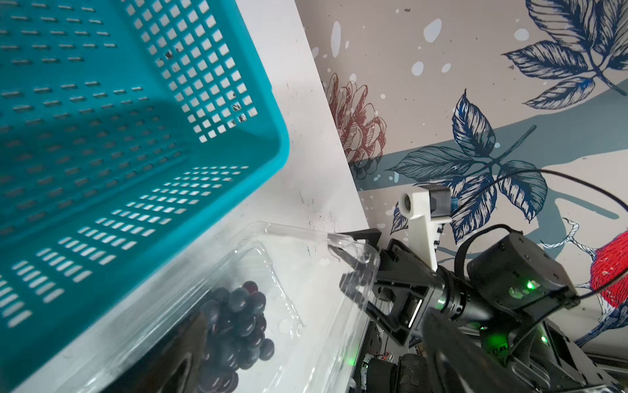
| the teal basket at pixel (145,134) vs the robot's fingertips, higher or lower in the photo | higher |
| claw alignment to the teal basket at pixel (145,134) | left: 16 cm / up: 4 cm |
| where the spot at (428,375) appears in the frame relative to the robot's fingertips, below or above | below |
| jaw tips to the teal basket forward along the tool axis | 15 cm |
